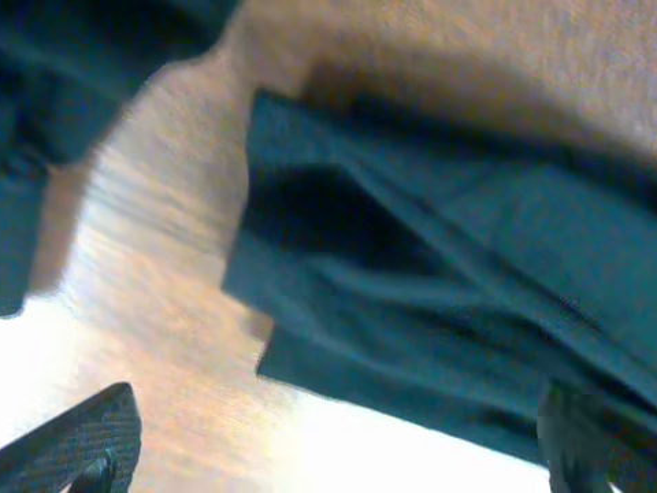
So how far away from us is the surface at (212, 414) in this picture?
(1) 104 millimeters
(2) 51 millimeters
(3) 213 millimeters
3
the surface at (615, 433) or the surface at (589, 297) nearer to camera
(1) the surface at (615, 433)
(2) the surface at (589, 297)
1
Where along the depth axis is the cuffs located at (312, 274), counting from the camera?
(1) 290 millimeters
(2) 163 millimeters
2
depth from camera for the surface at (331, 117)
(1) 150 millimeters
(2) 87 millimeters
1
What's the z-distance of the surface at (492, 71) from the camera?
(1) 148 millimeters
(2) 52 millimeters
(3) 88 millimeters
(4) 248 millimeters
1
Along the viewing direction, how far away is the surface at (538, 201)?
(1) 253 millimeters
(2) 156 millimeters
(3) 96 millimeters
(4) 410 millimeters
2
